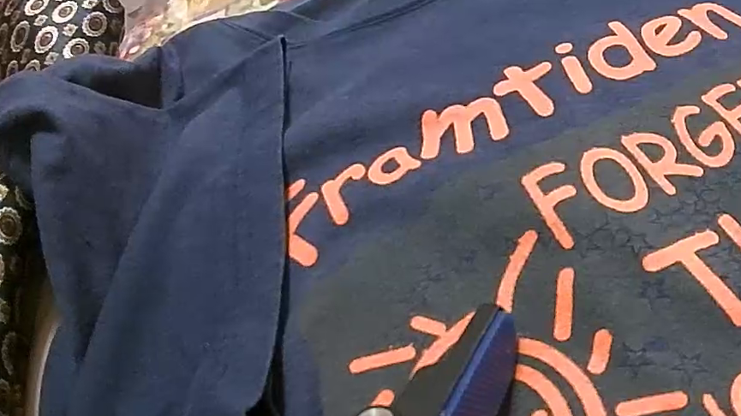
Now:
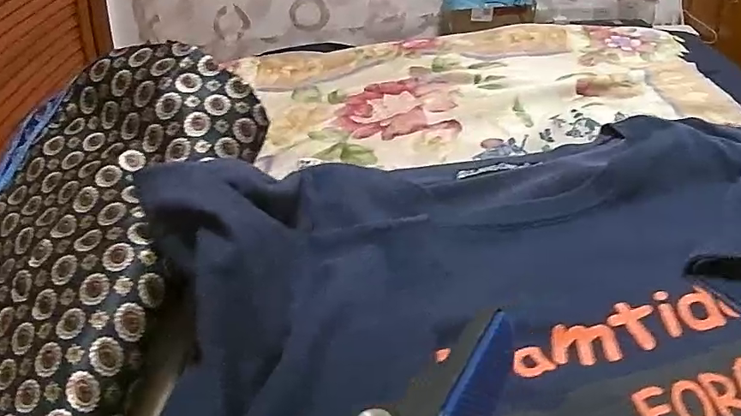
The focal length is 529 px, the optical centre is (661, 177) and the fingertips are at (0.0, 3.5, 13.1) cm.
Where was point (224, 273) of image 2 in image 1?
[57, 172]
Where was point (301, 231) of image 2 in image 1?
[165, 108]
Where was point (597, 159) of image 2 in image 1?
out of view
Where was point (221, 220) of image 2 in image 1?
[50, 115]
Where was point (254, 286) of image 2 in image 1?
[98, 178]
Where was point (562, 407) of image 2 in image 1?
[428, 213]
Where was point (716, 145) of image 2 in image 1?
out of view
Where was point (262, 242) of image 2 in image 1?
[105, 127]
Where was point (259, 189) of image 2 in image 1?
[105, 73]
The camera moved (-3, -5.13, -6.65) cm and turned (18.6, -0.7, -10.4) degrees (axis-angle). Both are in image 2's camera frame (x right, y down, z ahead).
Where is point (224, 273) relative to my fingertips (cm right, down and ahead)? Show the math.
Match in image 1: (57, 172)
Lens distortion: too large to triangulate
Depth by eye: about 16.1 cm
Right of the camera: about -18.3 cm
Down from the camera: about 4.0 cm
From the fingertips = (right, down, depth) - fingertips = (-18.3, 4.0, 16.1) - (0.0, 3.5, 13.1) = (-18.3, 0.5, 3.0) cm
Between the fingers? no
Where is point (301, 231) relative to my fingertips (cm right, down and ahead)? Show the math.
Match in image 1: (165, 108)
Lens distortion: too large to triangulate
Depth by eye: about 23.4 cm
Right of the camera: about -19.4 cm
Down from the camera: about 2.9 cm
From the fingertips = (right, down, depth) - fingertips = (-19.4, 2.9, 23.4) - (0.0, 3.5, 13.1) = (-19.4, -0.6, 10.3) cm
Between the fingers? no
